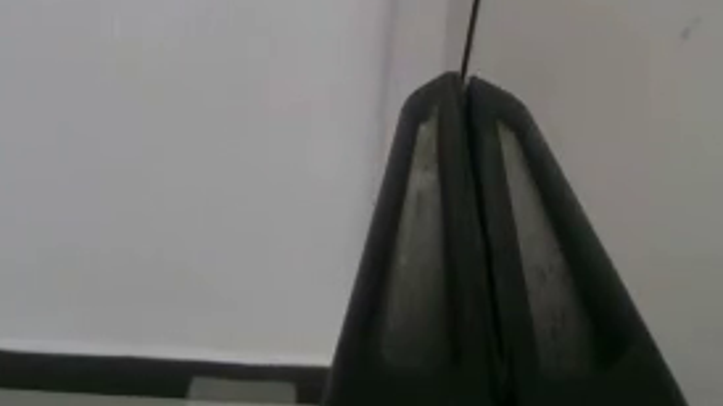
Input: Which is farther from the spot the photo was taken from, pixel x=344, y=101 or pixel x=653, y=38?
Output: pixel x=344, y=101
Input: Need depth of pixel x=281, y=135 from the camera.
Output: about 782 mm
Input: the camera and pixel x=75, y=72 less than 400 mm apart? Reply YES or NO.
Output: NO
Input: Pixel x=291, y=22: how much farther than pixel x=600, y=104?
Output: about 321 mm
